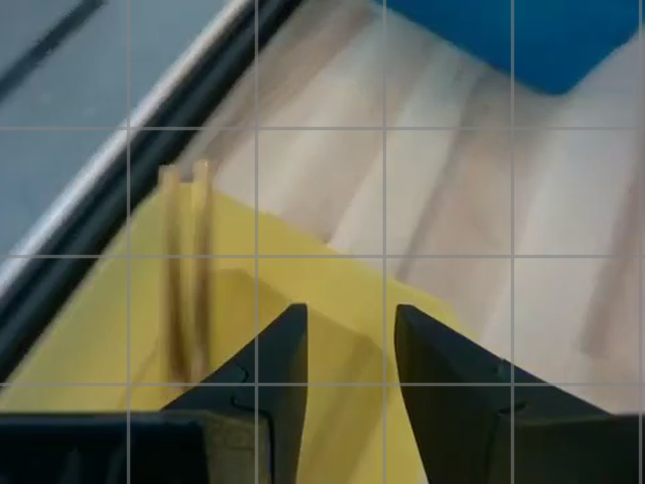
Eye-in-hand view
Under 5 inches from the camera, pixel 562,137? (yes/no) No
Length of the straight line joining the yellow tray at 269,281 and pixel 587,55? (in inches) About 8.0 inches.
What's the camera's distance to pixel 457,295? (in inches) I'd estimate 8.6 inches.
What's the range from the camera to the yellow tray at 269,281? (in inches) Its depth is about 8.5 inches.
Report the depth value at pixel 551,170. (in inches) Around 9.8 inches.
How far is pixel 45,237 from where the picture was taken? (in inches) Close to 8.1 inches.
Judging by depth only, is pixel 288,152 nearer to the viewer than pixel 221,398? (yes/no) No
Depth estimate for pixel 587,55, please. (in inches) 9.1 inches from the camera.
